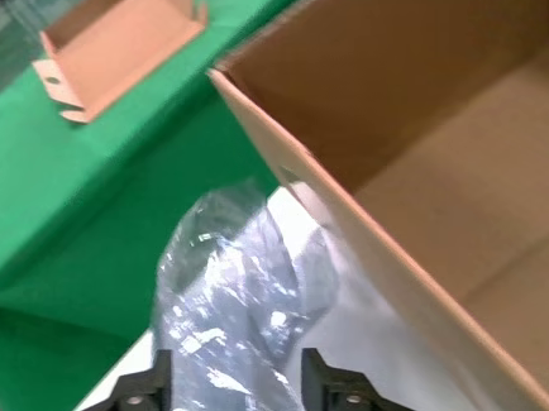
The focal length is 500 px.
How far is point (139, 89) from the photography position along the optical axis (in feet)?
2.413

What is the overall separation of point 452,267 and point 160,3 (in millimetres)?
723

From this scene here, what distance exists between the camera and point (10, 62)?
4.281 meters

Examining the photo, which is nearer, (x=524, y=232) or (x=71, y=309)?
(x=524, y=232)

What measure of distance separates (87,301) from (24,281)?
97 millimetres

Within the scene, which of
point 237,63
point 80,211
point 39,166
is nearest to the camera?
point 237,63

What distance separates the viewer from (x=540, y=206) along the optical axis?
326 millimetres

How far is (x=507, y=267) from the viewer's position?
313mm

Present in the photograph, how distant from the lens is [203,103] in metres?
0.701

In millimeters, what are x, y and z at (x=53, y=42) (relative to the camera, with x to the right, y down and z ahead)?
(-468, -347, 997)

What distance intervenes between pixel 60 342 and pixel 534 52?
2.223 ft

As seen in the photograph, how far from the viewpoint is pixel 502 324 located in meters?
0.295

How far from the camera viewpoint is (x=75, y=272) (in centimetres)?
67.0

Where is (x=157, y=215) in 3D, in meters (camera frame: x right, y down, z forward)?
(-0.171, 0.015, 0.714)

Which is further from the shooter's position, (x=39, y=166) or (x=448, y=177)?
(x=39, y=166)

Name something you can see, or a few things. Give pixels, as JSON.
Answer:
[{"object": "crinkled packaging", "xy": [238, 312]}]

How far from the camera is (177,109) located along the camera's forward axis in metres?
0.682

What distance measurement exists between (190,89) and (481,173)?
44.1cm
